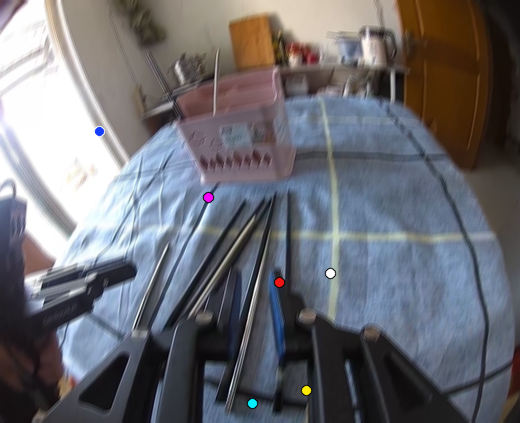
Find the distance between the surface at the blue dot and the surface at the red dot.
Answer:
That's roughly 162 cm.
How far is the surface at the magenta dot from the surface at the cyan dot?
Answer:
~26 cm
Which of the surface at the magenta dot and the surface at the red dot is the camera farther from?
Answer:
My answer is the surface at the magenta dot.
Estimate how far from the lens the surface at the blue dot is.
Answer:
It's roughly 109 cm from the lens.
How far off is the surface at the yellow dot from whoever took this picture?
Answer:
That's 11 cm.
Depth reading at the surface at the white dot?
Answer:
It's roughly 18 cm from the lens.
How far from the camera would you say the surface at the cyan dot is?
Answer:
Around 11 cm.
